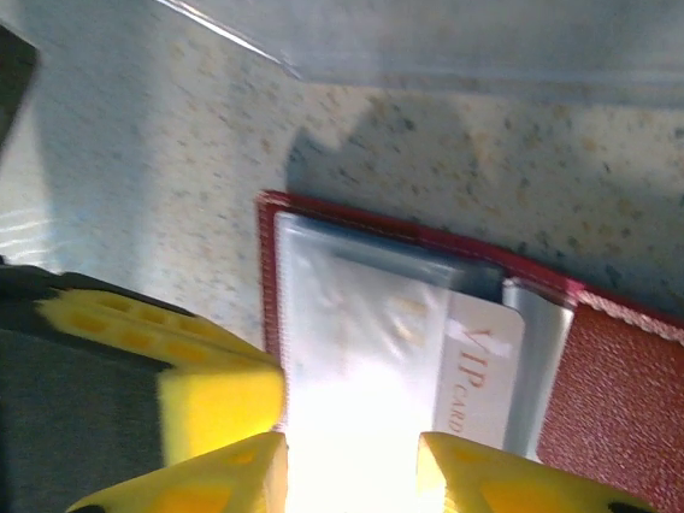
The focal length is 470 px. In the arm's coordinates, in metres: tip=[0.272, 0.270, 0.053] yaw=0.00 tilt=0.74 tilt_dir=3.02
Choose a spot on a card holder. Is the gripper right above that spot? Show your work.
Card holder: at (636, 414)
Going straight down, the gripper lands at: (445, 381)
Error right in the image ≈ 0.040 m
Error up in the image ≈ 0.008 m, ignoring height (the point only appears below the landing spot because of the viewpoint)
Image right, in the arm's axes = (cos(yaw), sin(yaw)) = (cos(0.00), sin(0.00)) = (1.000, 0.000)
Image up, in the arm's axes = (-sin(yaw), cos(yaw)) = (0.000, 1.000)
Move = error right × image right + error up × image up = 0.040 × (1.000, 0.000) + 0.008 × (0.000, 1.000) = (0.040, 0.008) m
New position = tip + move = (0.272, 0.270) + (0.040, 0.008) = (0.312, 0.278) m
Length of the move = √(0.040² + 0.008²) = 0.041 m
Lined up (within 0.02 m)? 0.041 ≥ 0.02, so no
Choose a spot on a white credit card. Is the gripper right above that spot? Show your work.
White credit card: at (483, 330)
Going straight down, the gripper lands at: (445, 381)
Error right in the image ≈ 0.008 m
Error up in the image ≈ 0.017 m
Image right, in the arm's axes = (cos(yaw), sin(yaw)) = (cos(0.00), sin(0.00)) = (1.000, 0.000)
Image up, in the arm's axes = (-sin(yaw), cos(yaw)) = (0.000, 1.000)
Move = error right × image right + error up × image up = 0.008 × (1.000, 0.000) + 0.017 × (0.000, 1.000) = (0.008, 0.017) m
New position = tip + move = (0.272, 0.270) + (0.008, 0.017) = (0.280, 0.287) m
Length of the move = √(0.008² + 0.017²) = 0.019 m
Lined up (within 0.02 m)? 0.019 < 0.02, so yes
